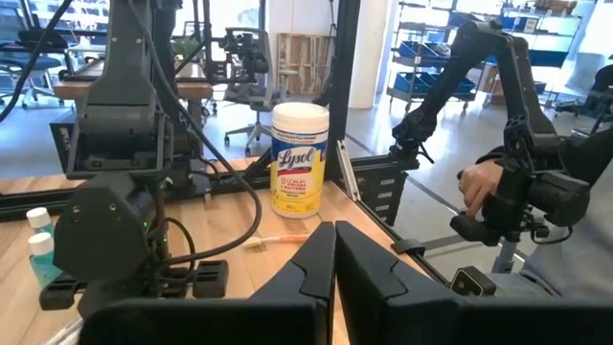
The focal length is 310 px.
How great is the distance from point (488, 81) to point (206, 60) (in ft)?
16.605

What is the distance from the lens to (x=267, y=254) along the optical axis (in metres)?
0.526

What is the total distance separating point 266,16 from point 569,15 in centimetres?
479.1

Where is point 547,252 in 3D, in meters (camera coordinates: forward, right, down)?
(0.721, 0.562, 0.181)

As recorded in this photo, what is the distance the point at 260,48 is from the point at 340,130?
1.705 m

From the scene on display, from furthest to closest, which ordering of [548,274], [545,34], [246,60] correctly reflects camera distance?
[545,34] → [246,60] → [548,274]

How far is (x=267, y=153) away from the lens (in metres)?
0.699

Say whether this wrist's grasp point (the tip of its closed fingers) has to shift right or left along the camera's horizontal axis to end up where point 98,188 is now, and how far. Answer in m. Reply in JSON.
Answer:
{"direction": "left", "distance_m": 0.171}

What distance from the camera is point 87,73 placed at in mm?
1845

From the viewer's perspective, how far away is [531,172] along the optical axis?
46.8 cm

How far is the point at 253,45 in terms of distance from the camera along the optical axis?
2090 mm

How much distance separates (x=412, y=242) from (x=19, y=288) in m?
0.608

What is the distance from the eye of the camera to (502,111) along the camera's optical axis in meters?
5.220

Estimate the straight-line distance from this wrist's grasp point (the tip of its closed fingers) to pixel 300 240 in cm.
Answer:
46.3

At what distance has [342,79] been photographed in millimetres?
680

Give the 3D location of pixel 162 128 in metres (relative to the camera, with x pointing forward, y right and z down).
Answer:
(0.306, -0.145, -0.046)

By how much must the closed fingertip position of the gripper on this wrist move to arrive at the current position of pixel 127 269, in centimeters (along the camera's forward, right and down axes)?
(13.5, -15.4, 5.6)

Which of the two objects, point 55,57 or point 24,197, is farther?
point 55,57

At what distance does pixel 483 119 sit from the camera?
493.8cm

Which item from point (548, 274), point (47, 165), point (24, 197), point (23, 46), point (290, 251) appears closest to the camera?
point (290, 251)

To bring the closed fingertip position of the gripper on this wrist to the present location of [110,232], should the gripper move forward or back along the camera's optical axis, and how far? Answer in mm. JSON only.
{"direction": "forward", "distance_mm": 129}

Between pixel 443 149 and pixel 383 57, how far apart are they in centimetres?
200.0

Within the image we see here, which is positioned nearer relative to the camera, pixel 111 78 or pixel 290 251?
pixel 111 78

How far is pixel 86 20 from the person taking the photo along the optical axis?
11.033 ft

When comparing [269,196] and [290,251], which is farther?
[269,196]

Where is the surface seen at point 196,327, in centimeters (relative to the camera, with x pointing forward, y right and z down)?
(3.5, -1.3, 1.7)

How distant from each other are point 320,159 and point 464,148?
3624 mm
